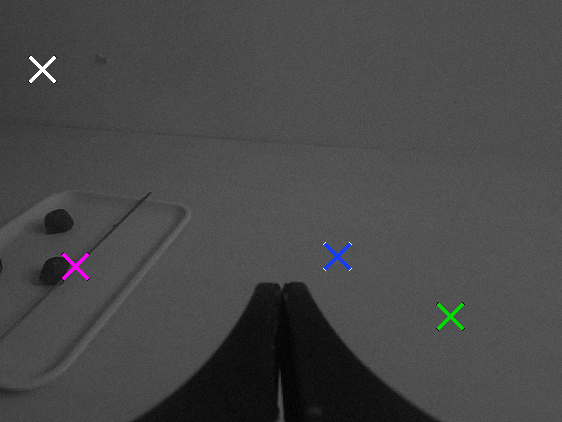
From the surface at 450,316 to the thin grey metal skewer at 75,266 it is 35.5 cm.
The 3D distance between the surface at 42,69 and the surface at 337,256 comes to 63.2 cm.
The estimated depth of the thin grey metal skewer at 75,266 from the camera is 43.3 cm.
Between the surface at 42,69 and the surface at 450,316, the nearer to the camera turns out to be the surface at 450,316.
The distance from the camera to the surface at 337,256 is 44.5 cm.
